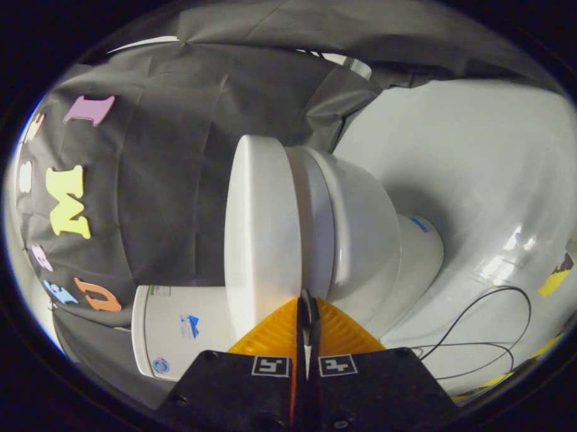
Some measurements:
* **the point at (360,90) range from camera:** 690mm
* **depth of the point at (340,73):** 668mm
* **the white cistern at (176,330) depth from viewpoint:** 376mm
* **the point at (432,99) camera range:** 399mm
* **camera-to-point at (302,123) distance:** 887mm
* **distance camera to the point at (317,134):** 922mm
